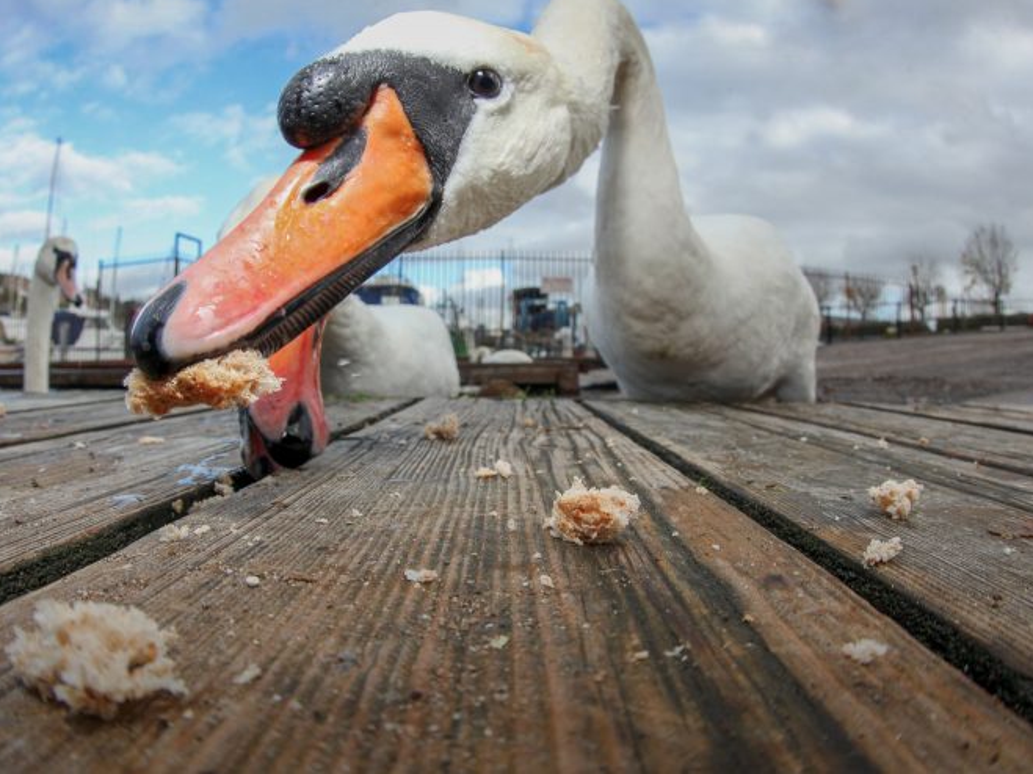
Compute the real length of the bread crumb at pixel <94, 655>. Use centimetres. Answer in a sentence.
The longest side of the bread crumb at pixel <94, 655> is approximately 3.2 cm.

